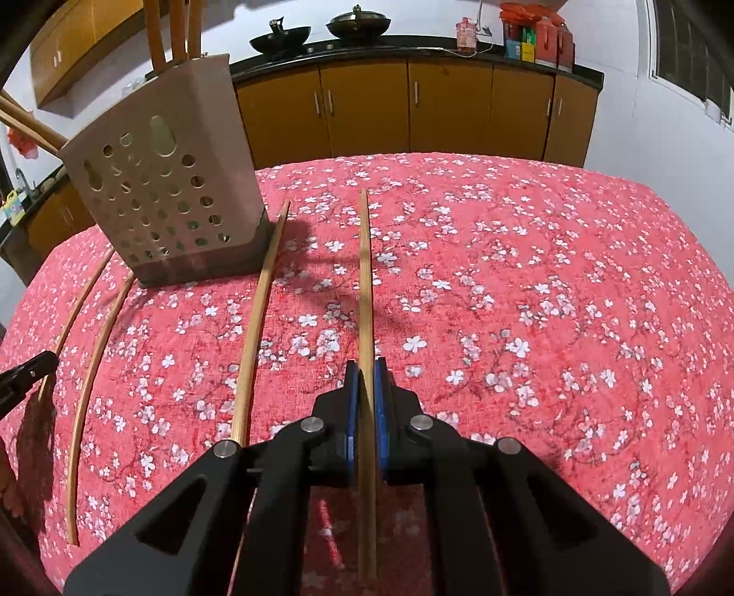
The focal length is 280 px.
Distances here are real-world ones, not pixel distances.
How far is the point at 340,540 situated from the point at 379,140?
1388 millimetres

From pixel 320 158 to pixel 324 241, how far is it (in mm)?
1224

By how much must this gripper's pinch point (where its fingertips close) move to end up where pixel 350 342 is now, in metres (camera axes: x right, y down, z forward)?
(-0.009, -0.014, 0.014)

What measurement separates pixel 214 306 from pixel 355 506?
144 mm

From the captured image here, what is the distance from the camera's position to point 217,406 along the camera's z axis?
0.401 feet

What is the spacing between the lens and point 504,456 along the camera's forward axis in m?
0.06

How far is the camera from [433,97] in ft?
3.36

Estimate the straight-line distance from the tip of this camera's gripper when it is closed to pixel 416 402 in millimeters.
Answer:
41

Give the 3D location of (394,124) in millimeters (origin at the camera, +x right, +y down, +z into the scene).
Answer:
(128, -800, 1128)

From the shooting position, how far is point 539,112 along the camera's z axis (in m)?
1.03

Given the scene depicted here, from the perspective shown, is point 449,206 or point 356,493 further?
point 449,206

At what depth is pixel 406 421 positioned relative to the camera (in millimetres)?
82

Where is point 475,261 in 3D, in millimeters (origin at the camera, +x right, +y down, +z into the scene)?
(71, -24, 176)

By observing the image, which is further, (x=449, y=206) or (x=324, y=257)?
(x=449, y=206)

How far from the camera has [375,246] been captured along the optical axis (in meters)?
0.19

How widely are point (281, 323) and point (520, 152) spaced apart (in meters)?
1.62

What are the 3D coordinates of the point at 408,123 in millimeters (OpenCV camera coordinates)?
(193, -809, 1127)

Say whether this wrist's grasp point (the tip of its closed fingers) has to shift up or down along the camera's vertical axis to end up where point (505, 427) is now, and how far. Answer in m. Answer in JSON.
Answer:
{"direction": "down", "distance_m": 0.021}

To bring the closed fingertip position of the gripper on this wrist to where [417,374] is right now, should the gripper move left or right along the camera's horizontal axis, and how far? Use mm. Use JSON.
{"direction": "right", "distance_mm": 23}

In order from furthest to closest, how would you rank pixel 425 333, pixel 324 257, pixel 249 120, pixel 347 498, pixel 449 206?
pixel 249 120 > pixel 449 206 > pixel 324 257 > pixel 425 333 > pixel 347 498

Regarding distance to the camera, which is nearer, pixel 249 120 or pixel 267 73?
pixel 267 73

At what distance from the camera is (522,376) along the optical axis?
4.76 inches

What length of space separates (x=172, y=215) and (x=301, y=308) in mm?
105

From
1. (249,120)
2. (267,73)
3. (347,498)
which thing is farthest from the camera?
(249,120)

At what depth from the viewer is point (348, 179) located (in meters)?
0.26

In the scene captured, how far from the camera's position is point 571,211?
217mm

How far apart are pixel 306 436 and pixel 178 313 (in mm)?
149
